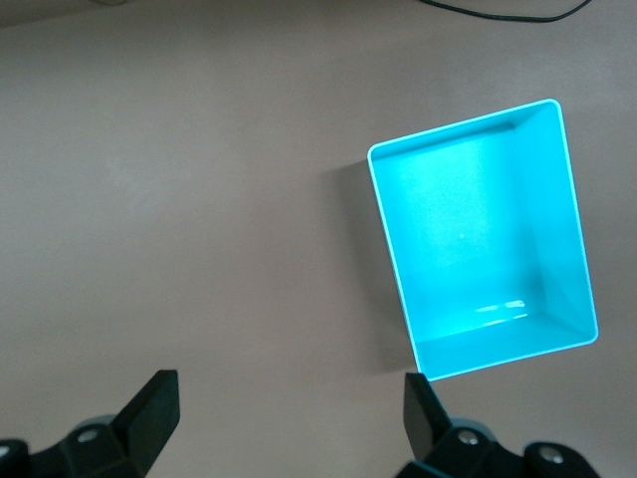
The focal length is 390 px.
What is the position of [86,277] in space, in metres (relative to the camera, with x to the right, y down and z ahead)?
(-0.376, 0.059, 0.612)

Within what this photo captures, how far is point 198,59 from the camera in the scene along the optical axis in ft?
1.85

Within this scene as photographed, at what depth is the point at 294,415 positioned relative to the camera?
638 mm

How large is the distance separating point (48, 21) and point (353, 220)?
1.757 feet

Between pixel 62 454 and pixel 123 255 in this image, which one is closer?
pixel 62 454

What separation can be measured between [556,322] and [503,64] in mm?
388

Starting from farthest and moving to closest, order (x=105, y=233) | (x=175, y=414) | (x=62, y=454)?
(x=105, y=233) → (x=175, y=414) → (x=62, y=454)

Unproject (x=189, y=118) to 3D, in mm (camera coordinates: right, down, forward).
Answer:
(-197, -184, 575)

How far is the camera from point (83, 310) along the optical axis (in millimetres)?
619

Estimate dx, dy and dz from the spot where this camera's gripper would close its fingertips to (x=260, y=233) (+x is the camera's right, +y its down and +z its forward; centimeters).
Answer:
(-8.3, -7.1, 43.3)

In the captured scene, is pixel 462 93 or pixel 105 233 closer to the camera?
pixel 462 93

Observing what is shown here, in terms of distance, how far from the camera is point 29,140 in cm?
58.4

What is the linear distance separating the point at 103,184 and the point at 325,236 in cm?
35.4

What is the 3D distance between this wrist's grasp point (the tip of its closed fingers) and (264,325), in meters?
0.47

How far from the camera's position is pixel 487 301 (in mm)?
605

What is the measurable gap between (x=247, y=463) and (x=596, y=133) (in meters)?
0.76

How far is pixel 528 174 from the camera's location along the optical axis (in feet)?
1.85

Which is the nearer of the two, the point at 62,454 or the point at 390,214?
the point at 62,454

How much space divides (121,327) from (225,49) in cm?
46.3

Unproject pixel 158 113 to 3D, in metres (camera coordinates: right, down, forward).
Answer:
(-0.243, -0.191, 0.574)

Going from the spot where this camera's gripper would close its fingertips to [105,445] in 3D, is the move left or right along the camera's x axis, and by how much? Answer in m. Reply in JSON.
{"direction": "left", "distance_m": 0.047}

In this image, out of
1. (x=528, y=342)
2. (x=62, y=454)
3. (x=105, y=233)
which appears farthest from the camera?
(x=105, y=233)

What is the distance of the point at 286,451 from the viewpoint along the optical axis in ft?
2.12

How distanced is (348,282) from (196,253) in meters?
0.24

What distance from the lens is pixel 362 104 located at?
568 mm

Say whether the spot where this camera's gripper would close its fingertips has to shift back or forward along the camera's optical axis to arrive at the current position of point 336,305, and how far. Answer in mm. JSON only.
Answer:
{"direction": "forward", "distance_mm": 447}

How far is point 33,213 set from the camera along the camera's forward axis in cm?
59.9
